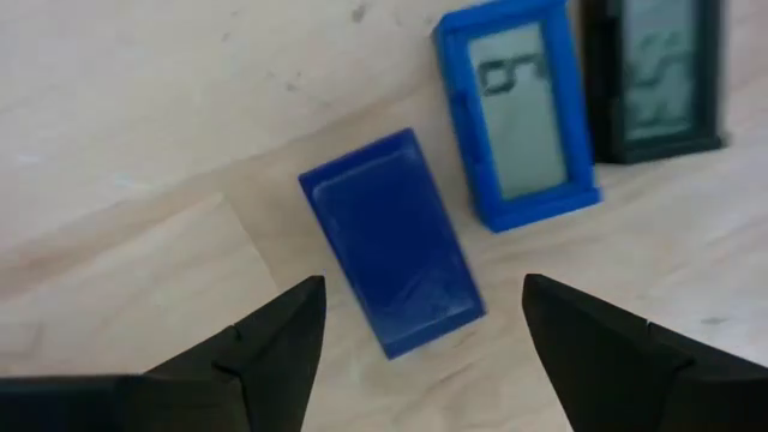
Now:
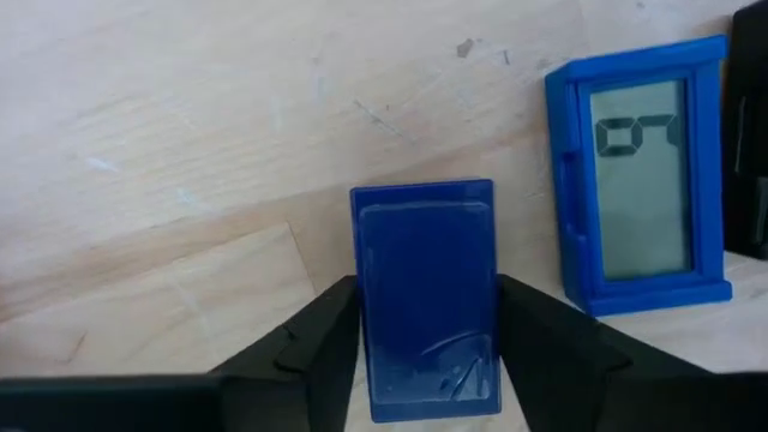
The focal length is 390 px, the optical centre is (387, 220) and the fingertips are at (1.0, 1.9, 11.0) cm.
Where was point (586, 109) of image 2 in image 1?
[466, 55]
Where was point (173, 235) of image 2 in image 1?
[114, 219]
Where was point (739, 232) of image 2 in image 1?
[603, 146]
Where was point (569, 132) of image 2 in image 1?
[455, 76]
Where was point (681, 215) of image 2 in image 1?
[555, 138]
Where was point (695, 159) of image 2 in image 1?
[560, 88]
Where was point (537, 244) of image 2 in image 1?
[449, 179]
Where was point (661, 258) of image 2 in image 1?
[546, 175]
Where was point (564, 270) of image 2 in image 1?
[473, 197]
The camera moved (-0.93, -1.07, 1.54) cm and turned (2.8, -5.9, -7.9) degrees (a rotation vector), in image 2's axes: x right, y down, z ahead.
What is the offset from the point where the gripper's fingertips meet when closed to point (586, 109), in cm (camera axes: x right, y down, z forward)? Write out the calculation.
Match in image 1: (466, 55)
Lens distortion: small
With the camera's turn undone = (466, 55) rotated by (-2.8, 5.9, 7.9) degrees = (528, 88)
Disparity in x = 528 - 586 = -58 px
Pixels from centre = 528 - 387 = 141 px
Depth = (focal length · move right - pixels from centre · move ahead) / disparity = (390 · (-0.93) - 141 · 1.54) / (-58) = (-362.7 - 217.14) / (-58) = -579.84 / (-58) = 10.0 cm
Right of the camera = (x - centre x) · depth / focal length = (586 - 387) · 10.0 / 390 = 5.1 cm
Down from the camera = (y - centre y) · depth / focal length = (109 - 220) · 10.0 / 390 = -2.8 cm
From the fingertips = (right, down, depth) - fingertips = (5.1, -2.8, 10.0) - (1.0, 1.9, 11.0) = (4.1, -4.7, -1.0) cm
Is that point where the fingertips would close? no
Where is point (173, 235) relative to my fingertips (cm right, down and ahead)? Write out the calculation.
Match in image 1: (114, 219)
Lens distortion: small
With the camera's turn undone = (114, 219) rotated by (-2.8, 5.9, 7.9) degrees = (171, 205)
Disparity in y = 205 - 235 = -30 px
Pixels from centre = 205 - 220 = -15 px
Depth = (focal length · move down - pixels from centre · move ahead) / disparity = (390 · (-1.07) - (-15) · 1.54) / (-30) = (-417.3 - (-23.1)) / (-30) = -394.2 / (-30) = 13.1 cm
Right of the camera = (x - centre x) · depth / focal length = (173 - 387) · 13.1 / 390 = -7.2 cm
Down from the camera = (y - centre y) · depth / focal length = (235 - 220) · 13.1 / 390 = 0.5 cm
From the fingertips = (right, down, depth) - fingertips = (-7.2, 0.5, 13.1) - (1.0, 1.9, 11.0) = (-8.2, -1.4, 2.1) cm
Is that point where the fingertips would close? no
